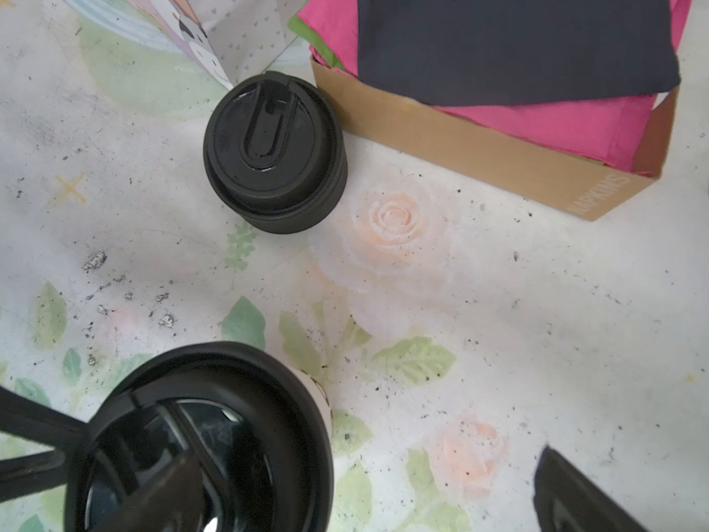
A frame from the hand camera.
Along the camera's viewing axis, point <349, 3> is 21.2 centimeters out.
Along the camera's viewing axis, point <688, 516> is 19.6 centimeters out.
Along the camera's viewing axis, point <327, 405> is 22.0 centimeters out.
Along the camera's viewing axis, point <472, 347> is 22.3 centimeters out.
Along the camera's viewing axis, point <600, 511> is 6.7 centimeters out.
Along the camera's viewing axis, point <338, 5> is 20.9 centimeters out.
